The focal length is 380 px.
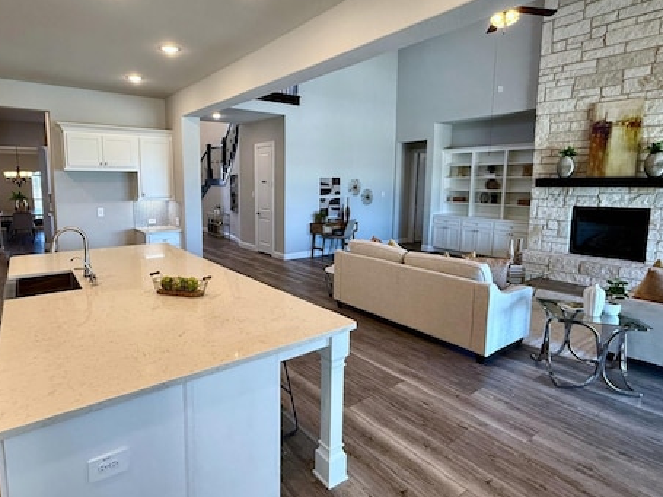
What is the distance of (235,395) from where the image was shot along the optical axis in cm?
159

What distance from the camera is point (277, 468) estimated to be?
5.94ft

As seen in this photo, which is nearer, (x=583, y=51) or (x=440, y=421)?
(x=440, y=421)

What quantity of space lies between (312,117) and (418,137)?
2664 mm

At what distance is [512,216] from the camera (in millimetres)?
8177

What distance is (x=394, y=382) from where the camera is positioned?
3171 mm

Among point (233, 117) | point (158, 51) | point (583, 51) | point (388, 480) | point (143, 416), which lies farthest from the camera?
point (233, 117)

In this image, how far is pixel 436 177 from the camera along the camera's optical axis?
8.61m

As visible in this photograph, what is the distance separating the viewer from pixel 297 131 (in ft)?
24.4

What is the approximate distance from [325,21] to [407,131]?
6606 millimetres

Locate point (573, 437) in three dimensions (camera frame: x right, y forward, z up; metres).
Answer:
(1.46, 2.68, -1.16)

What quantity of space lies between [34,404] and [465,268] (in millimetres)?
3219

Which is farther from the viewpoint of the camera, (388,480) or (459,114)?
(459,114)

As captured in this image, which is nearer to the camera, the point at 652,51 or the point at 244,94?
the point at 244,94

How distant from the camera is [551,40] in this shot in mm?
6330

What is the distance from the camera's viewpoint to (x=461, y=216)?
8.43 m

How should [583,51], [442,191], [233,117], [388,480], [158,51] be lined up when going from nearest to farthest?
[388,480]
[158,51]
[583,51]
[233,117]
[442,191]

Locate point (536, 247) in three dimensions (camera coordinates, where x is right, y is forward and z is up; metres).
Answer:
(3.29, 6.79, 0.06)

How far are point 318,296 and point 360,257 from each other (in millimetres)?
1159

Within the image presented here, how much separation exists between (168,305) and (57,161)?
405 cm

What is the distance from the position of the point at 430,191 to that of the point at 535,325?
4.58m

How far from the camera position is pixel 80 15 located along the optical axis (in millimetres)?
2566

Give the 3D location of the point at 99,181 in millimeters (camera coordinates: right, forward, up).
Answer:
(-3315, 4985, 959)
